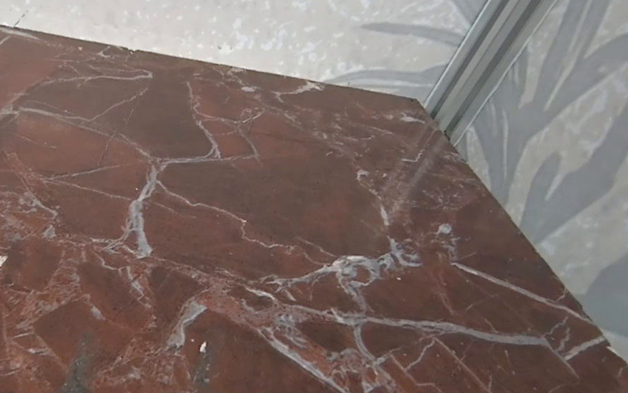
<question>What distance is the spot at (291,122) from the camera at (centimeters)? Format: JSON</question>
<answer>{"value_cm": 39.8}</answer>
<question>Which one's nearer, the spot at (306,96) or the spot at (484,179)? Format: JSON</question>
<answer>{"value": "spot at (306,96)"}</answer>
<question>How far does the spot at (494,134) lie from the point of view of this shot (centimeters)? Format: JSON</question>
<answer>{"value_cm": 52.1}</answer>
